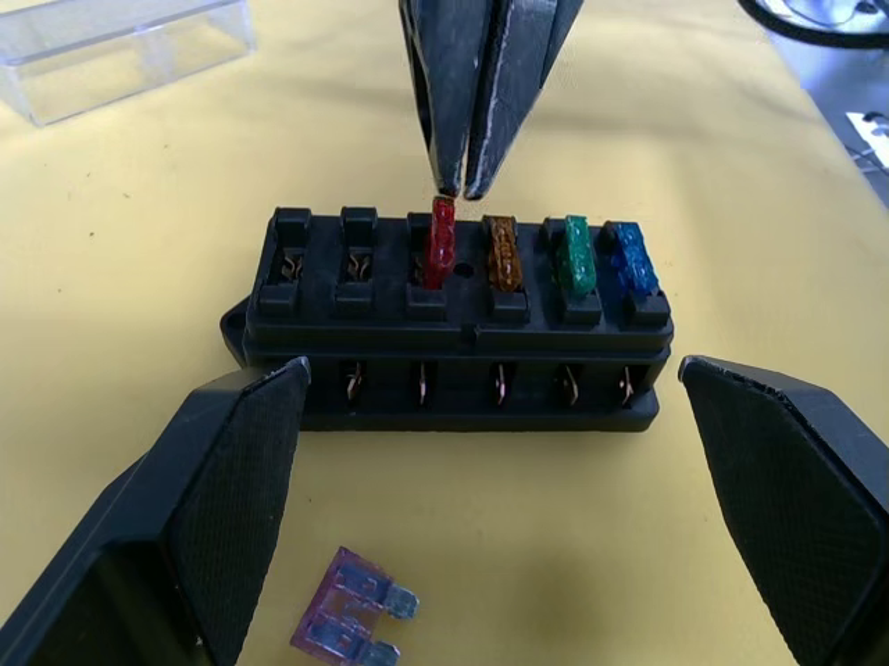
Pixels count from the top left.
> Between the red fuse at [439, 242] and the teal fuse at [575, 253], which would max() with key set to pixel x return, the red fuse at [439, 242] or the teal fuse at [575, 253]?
The teal fuse
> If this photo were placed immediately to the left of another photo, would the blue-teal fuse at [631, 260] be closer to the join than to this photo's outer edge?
Yes
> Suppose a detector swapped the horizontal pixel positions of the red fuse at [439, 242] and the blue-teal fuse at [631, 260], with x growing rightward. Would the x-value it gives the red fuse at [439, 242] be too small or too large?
Too large
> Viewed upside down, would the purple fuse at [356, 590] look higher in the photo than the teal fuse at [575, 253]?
Yes
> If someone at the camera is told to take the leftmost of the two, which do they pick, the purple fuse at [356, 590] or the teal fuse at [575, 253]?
The purple fuse
